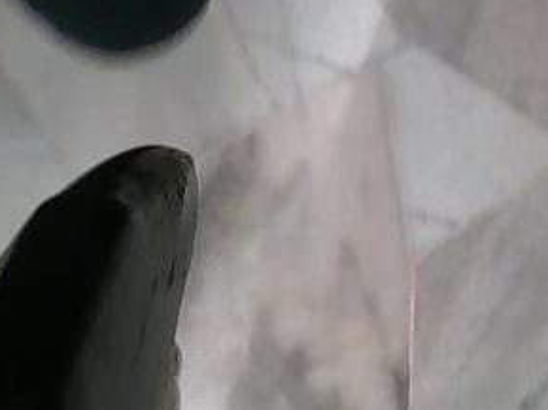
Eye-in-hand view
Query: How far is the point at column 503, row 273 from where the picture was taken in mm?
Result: 672
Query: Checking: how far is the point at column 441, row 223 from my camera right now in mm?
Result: 660
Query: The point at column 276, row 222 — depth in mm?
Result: 644
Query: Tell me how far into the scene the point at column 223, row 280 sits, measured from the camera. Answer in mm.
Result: 645
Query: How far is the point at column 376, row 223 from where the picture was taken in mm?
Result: 654
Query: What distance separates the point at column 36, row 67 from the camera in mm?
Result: 608
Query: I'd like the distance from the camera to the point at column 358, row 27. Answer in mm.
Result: 635
